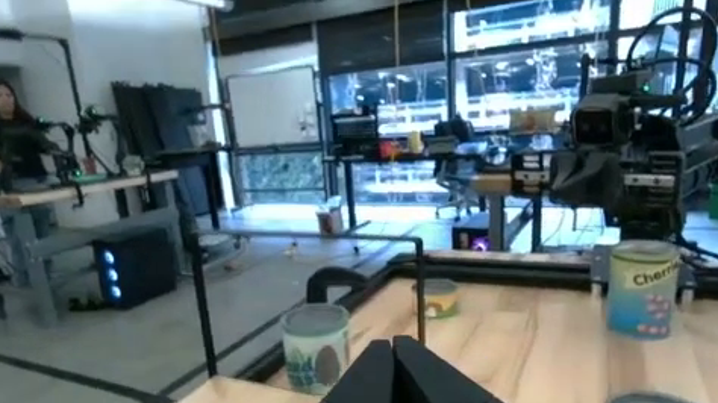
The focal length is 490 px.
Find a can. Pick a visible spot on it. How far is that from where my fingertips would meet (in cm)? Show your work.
Where the fingertips would meet: at (389, 358), depth: about 11.0 cm
Can: at (644, 267), depth: about 52.1 cm
Forward = object depth - fingertip depth = 52.1 - 11.0 = 41.1 cm
Right of the fingertips: about 31.1 cm
Down from the fingertips: about -2.5 cm
Straight-line distance = sqrt(forward^2 + right^2 + down^2) = sqrt(41.1^2 + 31.1^2 + (-2.5)^2) = 51.6 cm
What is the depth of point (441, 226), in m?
3.95
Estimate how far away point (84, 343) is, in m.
2.80
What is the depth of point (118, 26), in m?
4.41
